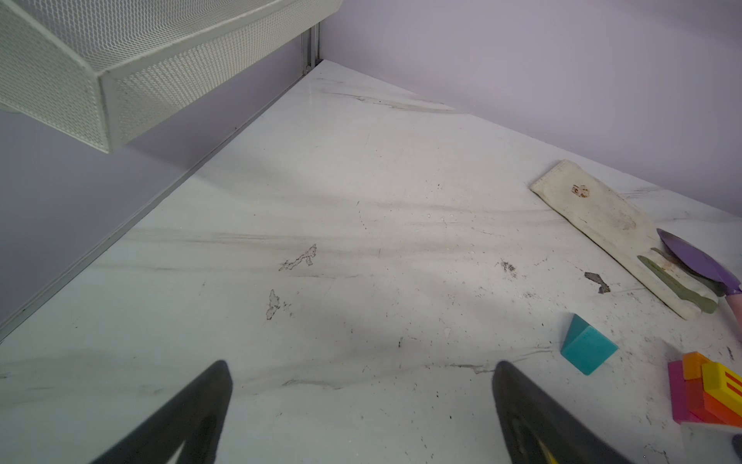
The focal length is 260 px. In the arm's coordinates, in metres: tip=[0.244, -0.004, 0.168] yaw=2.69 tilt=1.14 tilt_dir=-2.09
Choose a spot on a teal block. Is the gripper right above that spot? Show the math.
Teal block: pixel (588, 348)
Spot straight below the gripper: (332, 418)
Offset right in the image ~ 0.254 m
Offset up in the image ~ 0.054 m
Image right, in the arm's axes = (cos(yaw), sin(yaw)) = (cos(2.69), sin(2.69)) = (-0.900, 0.436)
Image up, in the arm's axes = (-sin(yaw), cos(yaw)) = (-0.436, -0.900)
Move = offset right * image right + offset up * image up = 0.254 * (-0.900, 0.436) + 0.054 * (-0.436, -0.900) = (-0.252, 0.062) m
Target = tip + move = (0.244, -0.004) + (-0.252, 0.062) = (-0.008, 0.058) m
Length of the move = sqrt((-0.252)**2 + 0.062**2) = 0.260 m
Lined up (within 0.02 m)? 0.260 >= 0.02, so no
